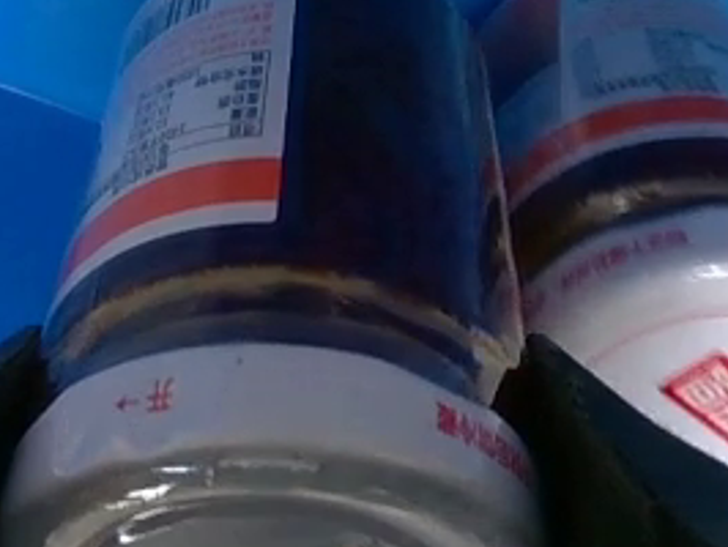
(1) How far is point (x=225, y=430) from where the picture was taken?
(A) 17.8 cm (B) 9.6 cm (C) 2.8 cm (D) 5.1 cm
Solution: (B)
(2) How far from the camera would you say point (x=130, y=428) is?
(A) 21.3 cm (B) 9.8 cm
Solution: (B)
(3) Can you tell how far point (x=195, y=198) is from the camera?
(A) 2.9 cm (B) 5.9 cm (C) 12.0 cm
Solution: (C)
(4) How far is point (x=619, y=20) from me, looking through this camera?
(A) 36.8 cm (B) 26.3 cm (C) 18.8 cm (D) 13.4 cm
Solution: (C)
